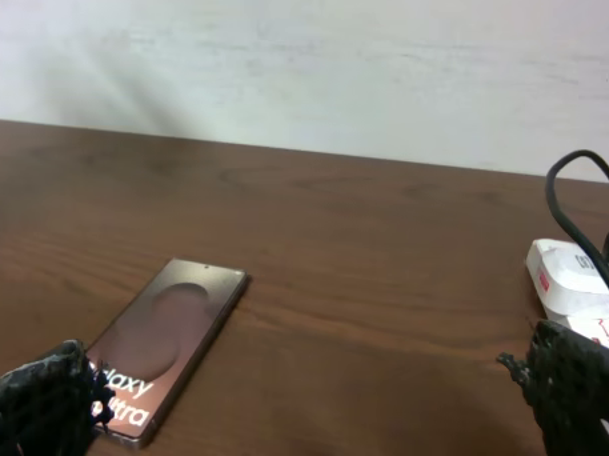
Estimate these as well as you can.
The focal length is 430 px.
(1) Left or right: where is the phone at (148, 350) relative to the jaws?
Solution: Left!
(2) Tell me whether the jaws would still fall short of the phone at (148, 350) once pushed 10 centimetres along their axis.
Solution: yes
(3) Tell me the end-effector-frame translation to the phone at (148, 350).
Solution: Left 10.5 centimetres, down 14.1 centimetres and forward 16.3 centimetres
